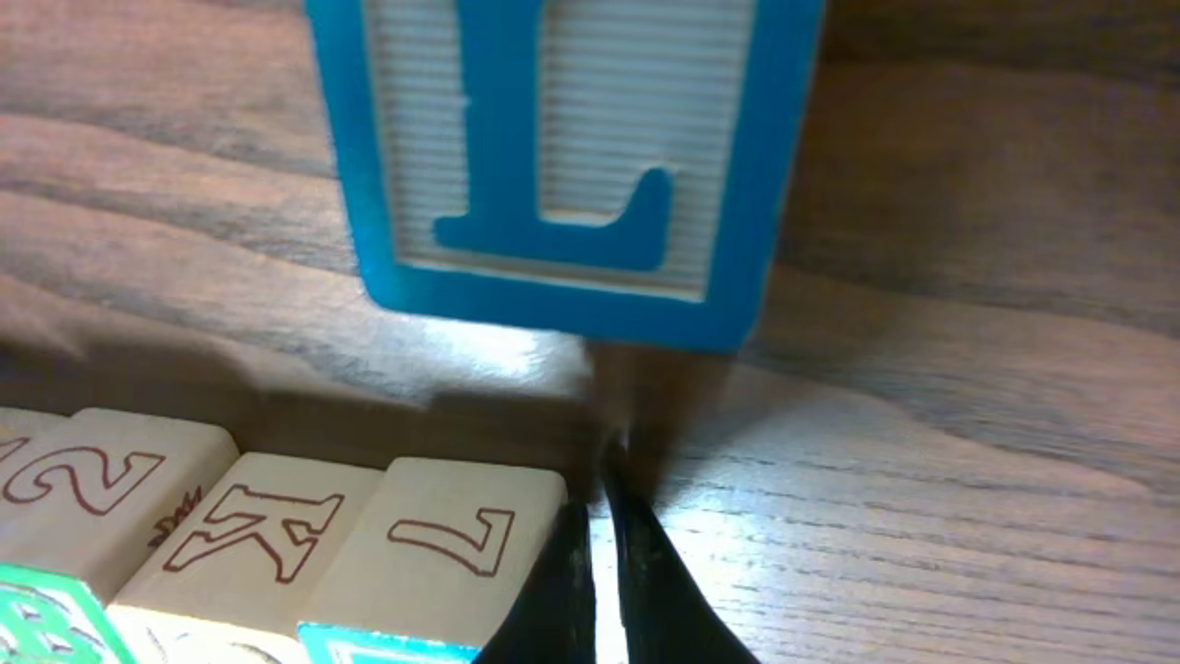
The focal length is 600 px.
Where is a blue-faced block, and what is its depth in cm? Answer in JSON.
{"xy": [563, 130], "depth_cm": 3.7}
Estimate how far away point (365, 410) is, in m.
0.096
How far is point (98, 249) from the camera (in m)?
0.088
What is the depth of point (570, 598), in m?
0.065
